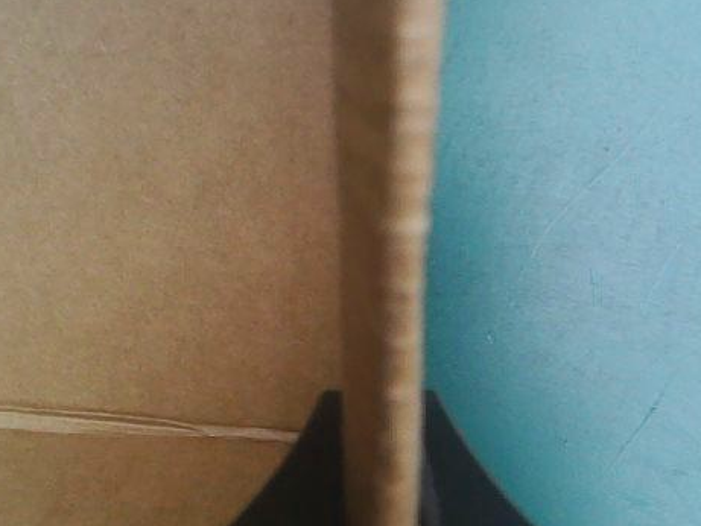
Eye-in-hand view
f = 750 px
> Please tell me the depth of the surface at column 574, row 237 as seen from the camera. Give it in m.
It's about 0.305 meters away.
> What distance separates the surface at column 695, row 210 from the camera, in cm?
That's 29.8 centimeters.
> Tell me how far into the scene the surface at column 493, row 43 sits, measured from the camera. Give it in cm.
It's about 32.2 centimeters away.
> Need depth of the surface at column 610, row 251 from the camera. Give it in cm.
Somewhere near 30.2 centimeters.
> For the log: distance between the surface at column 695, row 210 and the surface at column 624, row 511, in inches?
About 4.8 inches.
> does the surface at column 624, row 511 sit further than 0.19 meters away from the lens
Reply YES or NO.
YES.
